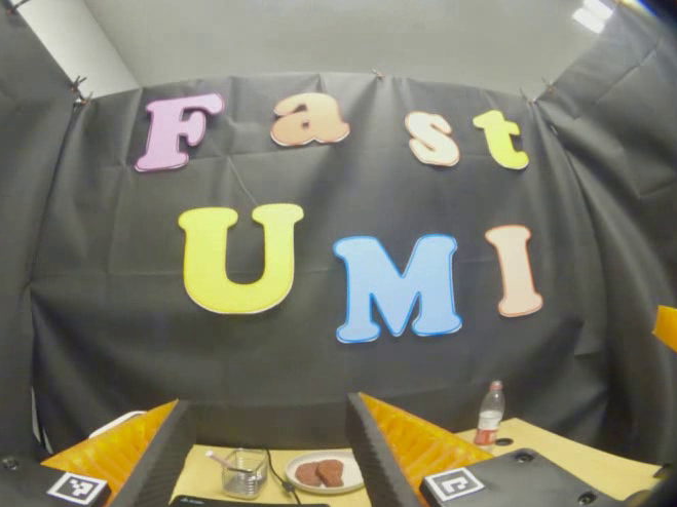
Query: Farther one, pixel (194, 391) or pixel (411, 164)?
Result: The more distant is pixel (411, 164).
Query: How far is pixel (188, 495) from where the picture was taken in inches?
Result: Close to 18.5in.
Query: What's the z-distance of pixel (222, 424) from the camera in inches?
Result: Close to 30.2in.
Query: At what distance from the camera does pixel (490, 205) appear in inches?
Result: The camera is 40.3in from pixel (490, 205).
